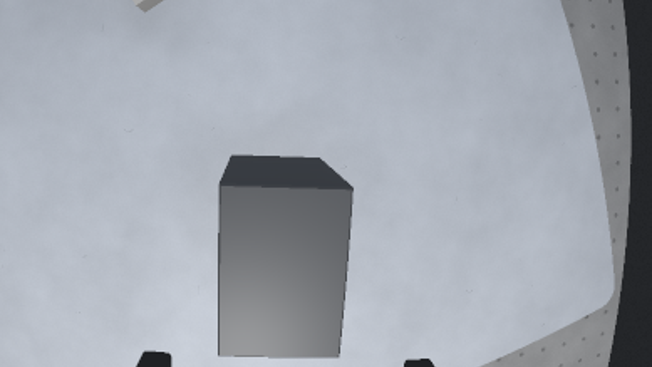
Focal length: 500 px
[request] Does pixel (331, 205) appear deeper in the image than pixel (238, 116)? (Y/N)
[reply] N
[request] I need to know which of the box at (282, 257) and pixel (555, 325) is farther from the camera.
[reply] pixel (555, 325)
[request] Range to pixel (103, 141)?
[reply] 0.258 m
[request] the depth at pixel (282, 272)?
[reply] 0.183 m
[request] Determine whether pixel (106, 334) is positioned at a distance of less than 0.16 m from the camera. (Y/N)
[reply] N
[request] depth from camera for pixel (589, 86)
[reply] 0.294 m
[request] Straight-line distance, the box at (282, 257) to pixel (589, 86)?
[reply] 0.237 m
